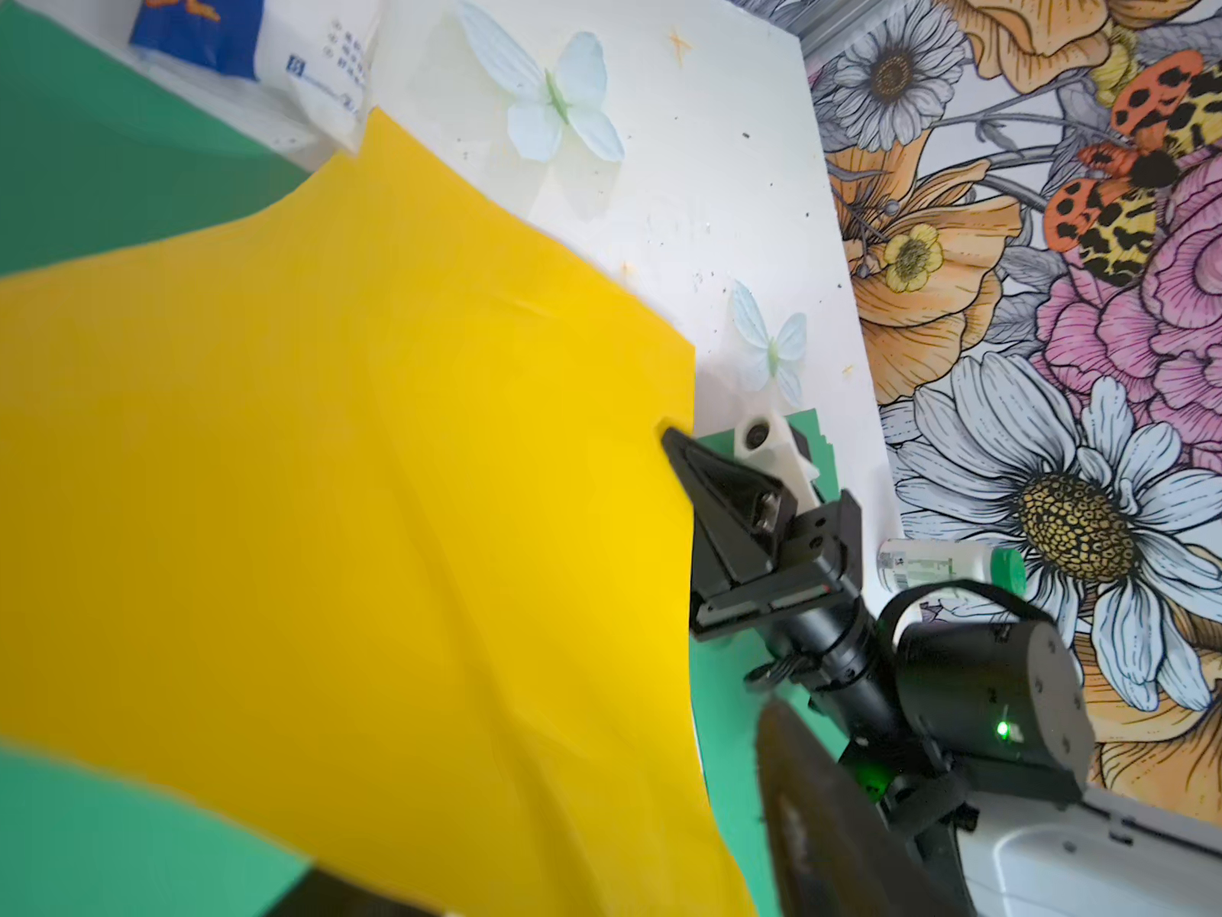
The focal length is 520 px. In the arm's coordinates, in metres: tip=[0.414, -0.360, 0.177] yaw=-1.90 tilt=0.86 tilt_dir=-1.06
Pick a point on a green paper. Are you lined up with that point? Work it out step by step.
Green paper: pixel (725, 708)
Where the gripper would land if lowered vertically: (390, 613)
Gap right in the image ≈ 0.216 m
Gap up in the image ≈ -0.081 m
Image right, in the arm's axes = (cos(yaw), sin(yaw)) = (cos(-1.90), sin(-1.90)) = (-0.323, -0.946)
Image up, in the arm's axes = (-sin(yaw), cos(yaw)) = (0.946, -0.323)
Move = gap right · image right + gap up · image up = 0.216 · (-0.323, -0.946) + (-0.081) · (0.946, -0.323) = (-0.146, -0.178) m
Target = tip + move = (0.414, -0.360) + (-0.146, -0.178) = (0.268, -0.538) m
Distance to move = √((-0.146)² + (-0.178)²) = 0.230 m
Lined up (within 0.02 m)? 0.230 ≥ 0.02, so no
